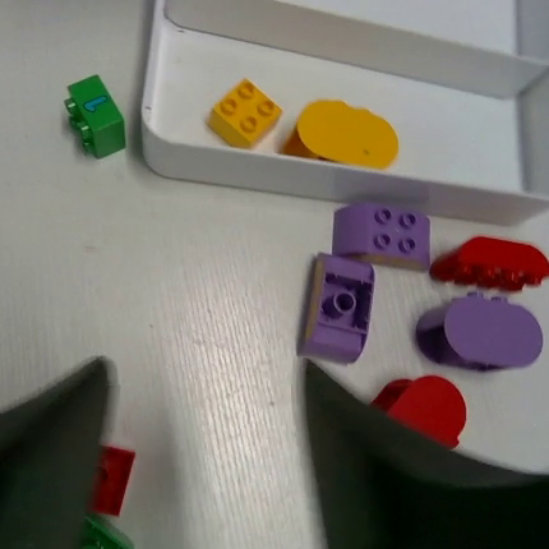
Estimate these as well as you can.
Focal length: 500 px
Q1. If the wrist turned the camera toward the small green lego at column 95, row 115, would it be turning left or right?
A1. Left.

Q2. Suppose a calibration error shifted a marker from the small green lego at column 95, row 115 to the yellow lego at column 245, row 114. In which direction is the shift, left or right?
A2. Right.

